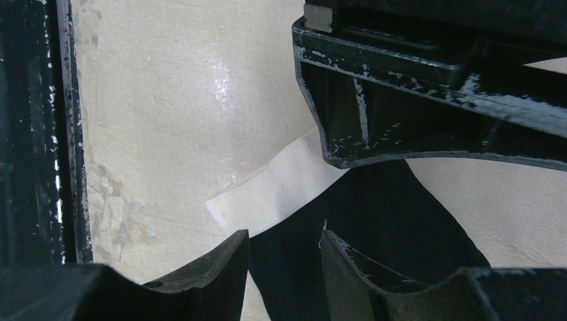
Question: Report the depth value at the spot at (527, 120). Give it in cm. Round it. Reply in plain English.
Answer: Looks like 7 cm.

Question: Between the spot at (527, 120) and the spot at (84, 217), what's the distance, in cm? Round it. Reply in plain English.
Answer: About 28 cm.

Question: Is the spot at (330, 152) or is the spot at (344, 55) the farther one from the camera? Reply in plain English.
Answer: The spot at (330, 152).

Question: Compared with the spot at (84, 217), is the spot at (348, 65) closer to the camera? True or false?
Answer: true

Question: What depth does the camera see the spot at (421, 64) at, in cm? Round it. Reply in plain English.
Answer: The camera is 7 cm from the spot at (421, 64).

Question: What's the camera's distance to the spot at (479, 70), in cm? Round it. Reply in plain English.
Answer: Maybe 8 cm.

